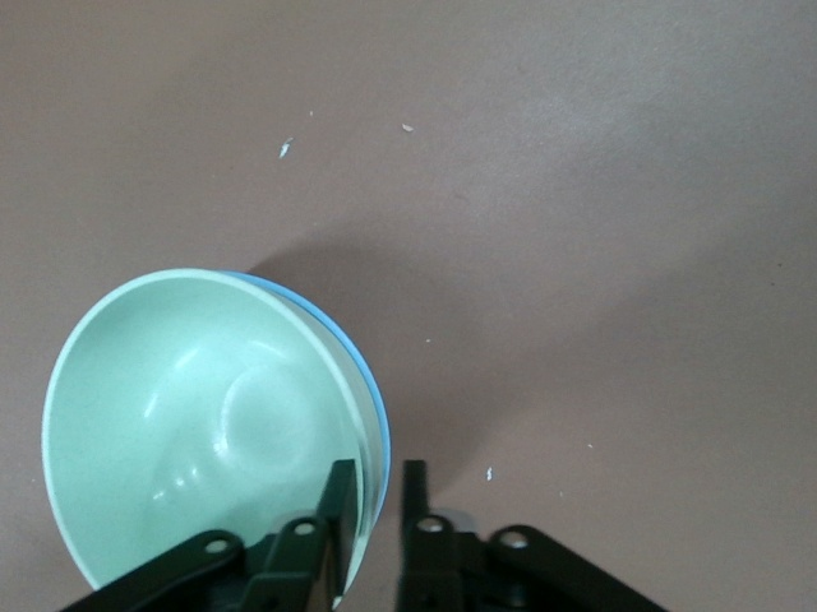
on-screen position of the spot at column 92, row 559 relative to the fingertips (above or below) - below
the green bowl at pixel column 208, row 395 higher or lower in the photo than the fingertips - higher
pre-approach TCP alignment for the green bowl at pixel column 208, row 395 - left: 7.7 centimeters and up: 1.5 centimeters
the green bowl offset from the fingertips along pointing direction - 5.4 centimeters
